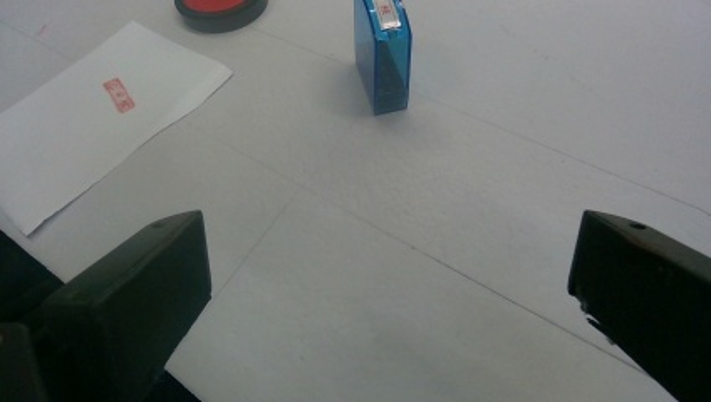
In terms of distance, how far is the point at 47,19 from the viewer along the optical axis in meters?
0.290

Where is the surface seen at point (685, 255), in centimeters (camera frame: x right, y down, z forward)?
(6.1, 1.0, 6.7)

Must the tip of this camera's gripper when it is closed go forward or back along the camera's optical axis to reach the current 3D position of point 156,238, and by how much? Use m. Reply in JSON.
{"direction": "back", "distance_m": 0.038}

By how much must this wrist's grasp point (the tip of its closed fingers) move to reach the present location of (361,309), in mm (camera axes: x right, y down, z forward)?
(-6, 44, 56)

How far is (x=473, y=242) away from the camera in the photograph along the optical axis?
0.592 feet

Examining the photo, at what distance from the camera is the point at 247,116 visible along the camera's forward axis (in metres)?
0.229

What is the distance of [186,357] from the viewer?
0.164m

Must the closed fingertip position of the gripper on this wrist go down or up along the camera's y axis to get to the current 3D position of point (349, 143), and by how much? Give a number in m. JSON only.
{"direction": "up", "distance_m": 0.040}

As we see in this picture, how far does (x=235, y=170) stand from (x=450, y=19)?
0.607 ft

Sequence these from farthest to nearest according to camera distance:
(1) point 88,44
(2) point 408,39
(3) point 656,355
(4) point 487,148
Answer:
(1) point 88,44, (4) point 487,148, (2) point 408,39, (3) point 656,355

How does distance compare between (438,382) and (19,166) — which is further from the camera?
(19,166)

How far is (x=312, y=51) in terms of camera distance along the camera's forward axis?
10.00 inches

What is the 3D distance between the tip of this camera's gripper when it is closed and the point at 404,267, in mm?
71

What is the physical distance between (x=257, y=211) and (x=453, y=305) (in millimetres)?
110

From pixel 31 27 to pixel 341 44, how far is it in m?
0.250

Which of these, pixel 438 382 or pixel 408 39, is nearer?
pixel 438 382

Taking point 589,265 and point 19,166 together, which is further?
point 19,166

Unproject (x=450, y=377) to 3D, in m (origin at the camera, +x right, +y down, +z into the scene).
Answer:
(0.040, 0.075, 0.153)

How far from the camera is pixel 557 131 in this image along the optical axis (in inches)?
8.22

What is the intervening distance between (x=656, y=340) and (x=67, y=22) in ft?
1.299

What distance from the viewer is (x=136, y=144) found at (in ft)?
0.734

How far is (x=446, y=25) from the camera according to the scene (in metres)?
0.258

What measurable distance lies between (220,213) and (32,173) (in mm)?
126

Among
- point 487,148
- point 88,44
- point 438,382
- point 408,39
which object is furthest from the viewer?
point 88,44

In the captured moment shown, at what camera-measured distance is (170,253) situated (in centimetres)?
7.4

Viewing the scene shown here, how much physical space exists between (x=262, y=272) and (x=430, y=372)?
0.090 metres

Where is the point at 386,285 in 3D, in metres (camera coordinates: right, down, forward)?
(0.015, 0.041, 0.173)
